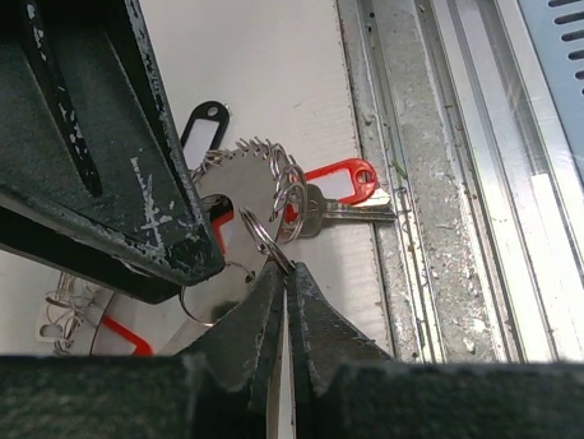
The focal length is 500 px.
Give the 3D distance separating point (109, 283) and point (284, 294). Roughly is fine. Don't use digits.
Sixty millimetres
What's the as-the-crow-flies distance from point (89, 5) to point (17, 393)? Roughly is fine. Don't use digits.
One hundred fourteen millimetres
What distance separates point (218, 61) from point (418, 235)? Roughly is fine. Don't use digits.
One hundred fifty-three millimetres
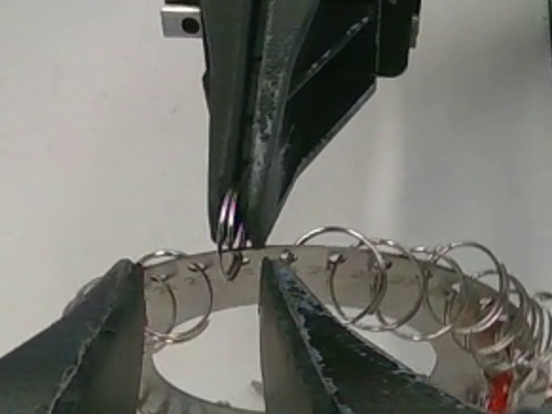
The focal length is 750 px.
Give the 3D distance separating point (249, 209) and point (480, 230). Roughly is fine. Don't use digits.
Two hundred twenty-six millimetres
What's the as-the-crow-flies distance from point (279, 308) to point (397, 280)? Roughly is fine. Don't use digits.
Fifty-seven millimetres
What distance separates point (105, 207) from point (202, 249)? Roughly is fine. Don't use digits.
Eighty-nine millimetres
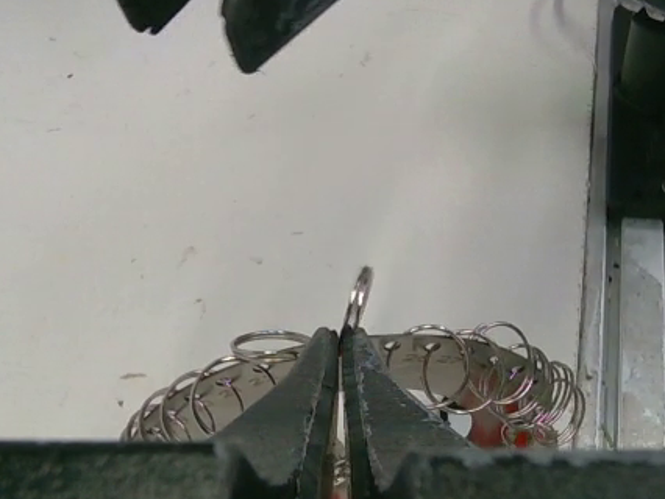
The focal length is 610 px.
Give the 3D distance separating point (174, 89) and point (451, 275). Roughly is fine. Don't use digits.
Two hundred ninety-six millimetres
What's the as-the-crow-flies distance from point (459, 214) to point (455, 24)? Roughly is fine. Don't use digits.
One hundred ninety-six millimetres
What distance separates point (551, 194) from point (554, 281)? Roughly is fine. Don't use digits.
Sixty-three millimetres
